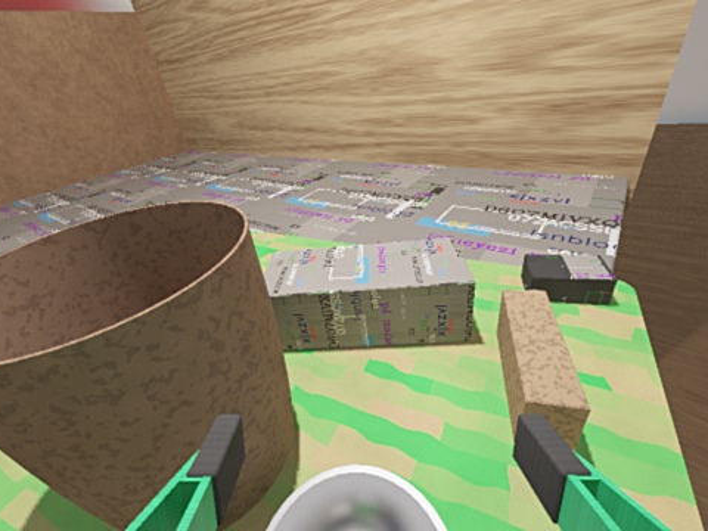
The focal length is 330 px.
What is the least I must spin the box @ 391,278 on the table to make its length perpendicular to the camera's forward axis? ~2°.
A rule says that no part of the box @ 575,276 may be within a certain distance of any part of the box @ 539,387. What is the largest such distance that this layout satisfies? ~4 cm.
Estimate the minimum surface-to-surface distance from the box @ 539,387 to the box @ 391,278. ~2 cm.
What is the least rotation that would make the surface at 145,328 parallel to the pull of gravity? ~0°.
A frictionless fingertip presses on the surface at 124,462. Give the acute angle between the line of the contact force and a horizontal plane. ~2°.
